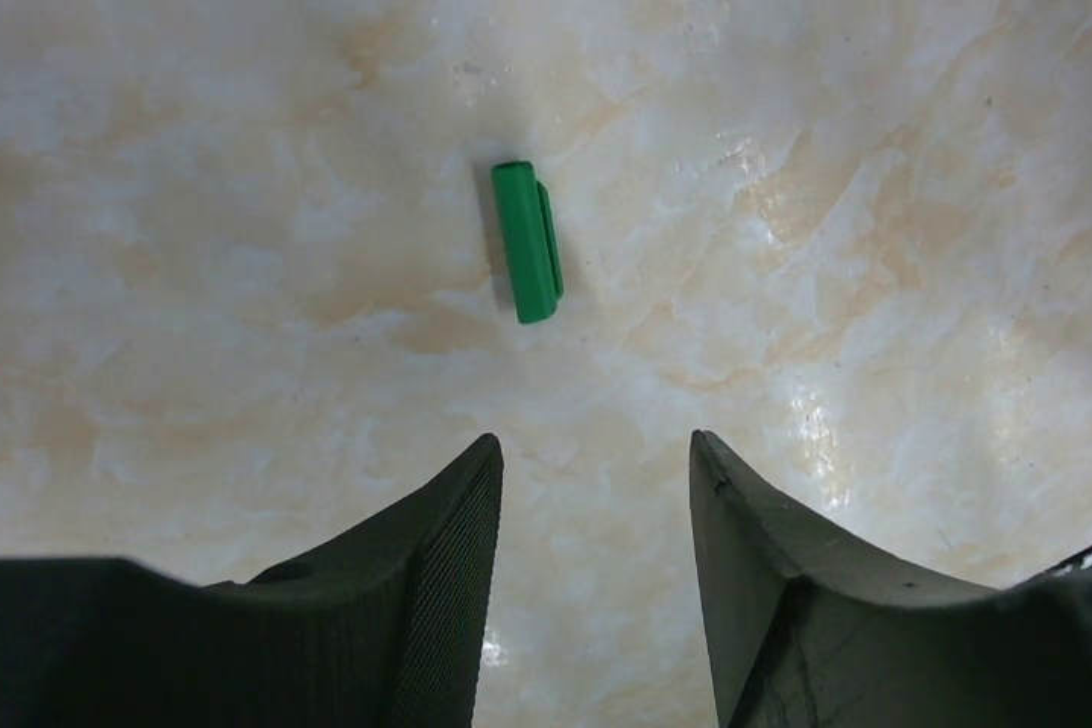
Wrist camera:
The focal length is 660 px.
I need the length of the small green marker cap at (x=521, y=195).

~4.2 cm.

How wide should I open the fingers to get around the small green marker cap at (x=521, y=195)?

~1.3 cm.

